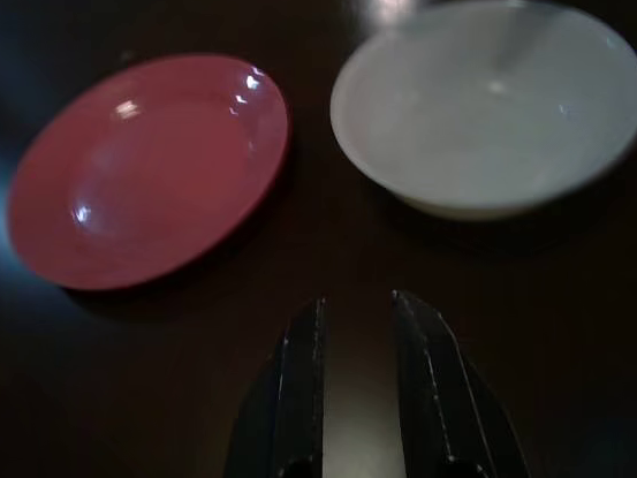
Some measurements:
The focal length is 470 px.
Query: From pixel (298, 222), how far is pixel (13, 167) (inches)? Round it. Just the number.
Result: 10
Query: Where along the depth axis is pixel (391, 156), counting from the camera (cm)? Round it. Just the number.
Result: 28
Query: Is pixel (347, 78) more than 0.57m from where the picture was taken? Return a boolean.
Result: False
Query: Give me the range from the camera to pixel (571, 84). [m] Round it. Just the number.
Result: 0.26
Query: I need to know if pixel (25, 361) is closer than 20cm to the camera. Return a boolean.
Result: False
